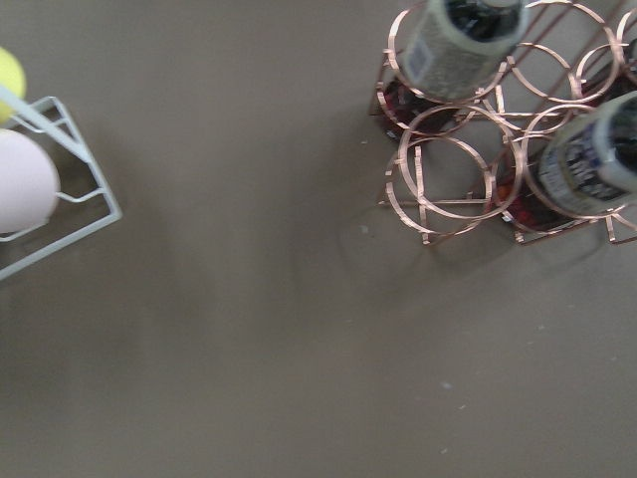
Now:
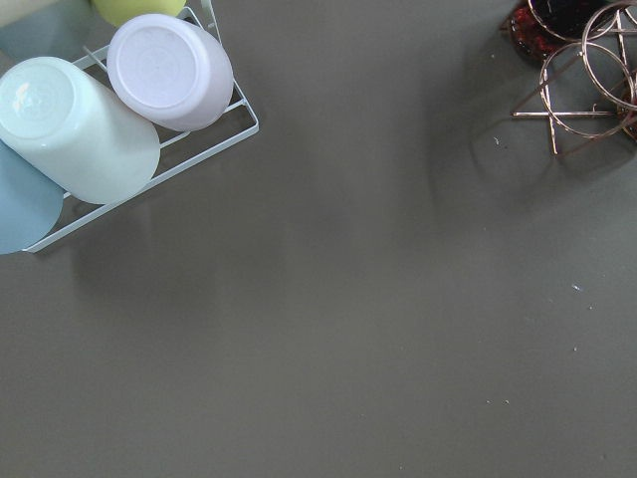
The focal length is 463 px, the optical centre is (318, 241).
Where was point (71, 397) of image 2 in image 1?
out of view
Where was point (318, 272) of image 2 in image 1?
[168, 366]
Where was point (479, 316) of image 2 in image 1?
[336, 415]
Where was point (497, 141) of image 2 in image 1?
[364, 230]
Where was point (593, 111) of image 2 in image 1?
[468, 199]
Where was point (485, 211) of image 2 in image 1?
[349, 303]
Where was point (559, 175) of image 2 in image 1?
[431, 265]
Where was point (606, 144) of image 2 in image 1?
[483, 232]
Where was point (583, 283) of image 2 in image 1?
[452, 381]
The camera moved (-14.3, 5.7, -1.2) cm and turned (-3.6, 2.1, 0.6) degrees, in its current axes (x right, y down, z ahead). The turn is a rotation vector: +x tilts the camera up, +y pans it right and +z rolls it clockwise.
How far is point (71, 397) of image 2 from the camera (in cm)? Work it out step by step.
Match in image 1: out of view, so can't triangulate
Depth by eye ≈ 38.4 cm
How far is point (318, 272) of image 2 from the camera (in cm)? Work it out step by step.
Match in image 1: (168, 366)
Lens distortion: small
Without the rotation = (168, 366) rotated by (3.6, -2.1, -0.6) degrees = (153, 338)
Parallax in x = 153 - 318 = -165 px
Pixels from centre = 153 - 318 = -165 px
Depth = (focal length · move right - pixels from centre · move ahead) / parallax = (463 · (-14.3) - (-165) · (-1.2)) / (-165) = (-6620.9 - 198) / (-165) = -6818.9 / (-165) = 41.3 cm
